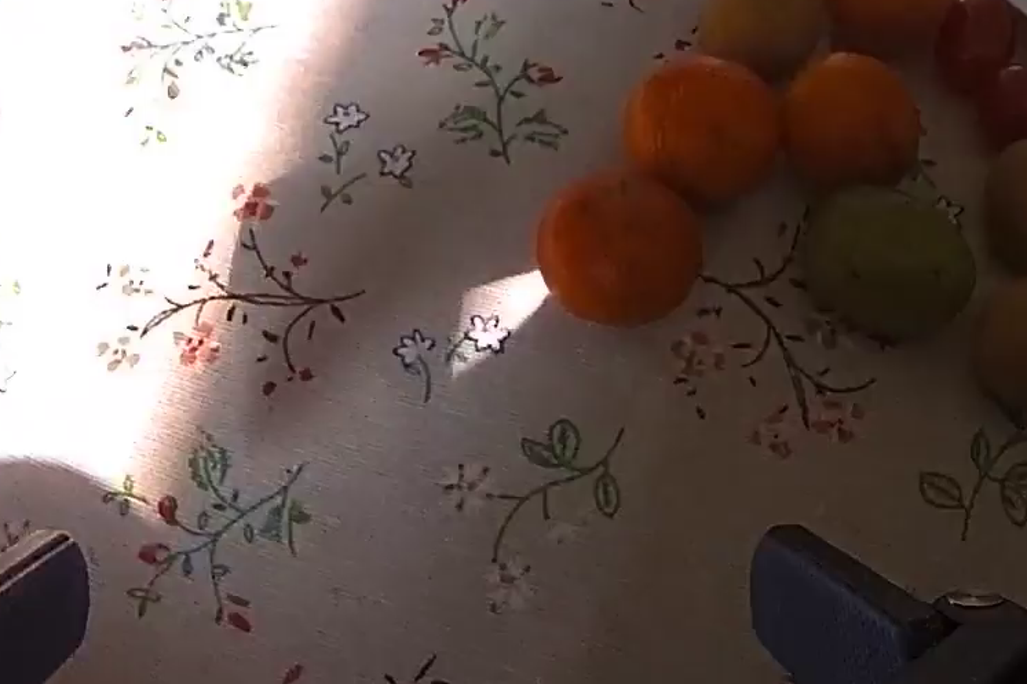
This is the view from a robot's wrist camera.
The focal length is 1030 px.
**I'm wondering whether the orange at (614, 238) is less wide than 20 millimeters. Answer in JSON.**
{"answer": false}

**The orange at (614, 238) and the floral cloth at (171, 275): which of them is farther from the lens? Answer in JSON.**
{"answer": "floral cloth"}

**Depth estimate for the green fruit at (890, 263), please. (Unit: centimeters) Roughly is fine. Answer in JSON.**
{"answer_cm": 18}

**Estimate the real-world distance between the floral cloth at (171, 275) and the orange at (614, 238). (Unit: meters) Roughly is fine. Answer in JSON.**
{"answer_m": 0.10}

